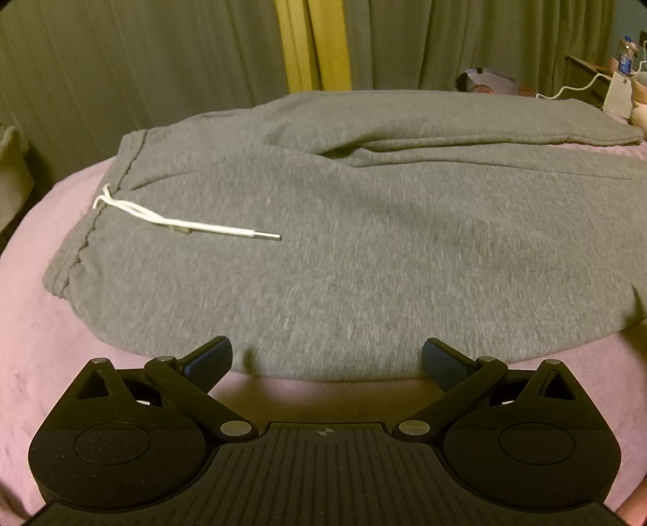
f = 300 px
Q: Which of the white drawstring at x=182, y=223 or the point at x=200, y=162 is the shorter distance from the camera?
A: The white drawstring at x=182, y=223
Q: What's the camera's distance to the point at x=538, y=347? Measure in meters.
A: Roughly 0.156 metres
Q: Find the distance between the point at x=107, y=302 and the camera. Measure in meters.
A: Roughly 0.200 metres
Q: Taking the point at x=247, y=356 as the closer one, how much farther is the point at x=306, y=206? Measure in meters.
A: Roughly 0.071 metres
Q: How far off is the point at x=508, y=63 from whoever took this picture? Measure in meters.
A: Roughly 0.920 metres
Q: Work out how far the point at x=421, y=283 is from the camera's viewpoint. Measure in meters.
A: Roughly 0.193 metres
